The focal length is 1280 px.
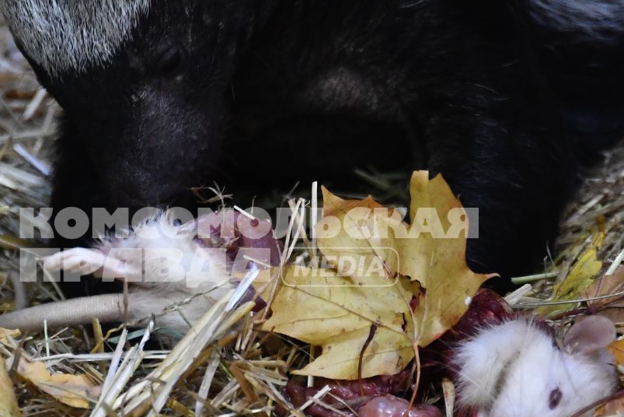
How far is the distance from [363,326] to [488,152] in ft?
2.30

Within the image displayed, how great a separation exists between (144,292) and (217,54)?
542 mm

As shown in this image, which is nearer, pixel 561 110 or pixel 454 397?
pixel 454 397

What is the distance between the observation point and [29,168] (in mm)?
3509

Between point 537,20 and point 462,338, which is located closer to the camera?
point 462,338

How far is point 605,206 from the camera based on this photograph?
10.9ft

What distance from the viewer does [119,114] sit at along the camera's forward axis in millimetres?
2681

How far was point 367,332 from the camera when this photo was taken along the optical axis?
2595mm

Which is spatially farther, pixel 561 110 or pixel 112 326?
pixel 561 110

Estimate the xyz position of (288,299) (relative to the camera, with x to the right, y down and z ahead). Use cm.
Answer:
(-5, 18, 261)

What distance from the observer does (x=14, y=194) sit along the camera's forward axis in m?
3.41

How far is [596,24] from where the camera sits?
12.3 feet

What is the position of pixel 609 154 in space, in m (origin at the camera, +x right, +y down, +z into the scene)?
(0.80, -0.14, 3.59)

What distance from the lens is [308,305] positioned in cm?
261

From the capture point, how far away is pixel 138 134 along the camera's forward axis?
2.70 metres

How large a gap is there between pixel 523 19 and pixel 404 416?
131 cm

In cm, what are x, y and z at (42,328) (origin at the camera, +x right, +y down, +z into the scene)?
(-58, 26, 274)

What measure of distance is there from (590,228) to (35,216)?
4.61 feet

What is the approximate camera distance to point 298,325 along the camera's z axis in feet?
8.53

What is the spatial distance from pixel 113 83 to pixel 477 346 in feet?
2.96

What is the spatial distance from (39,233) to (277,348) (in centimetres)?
87
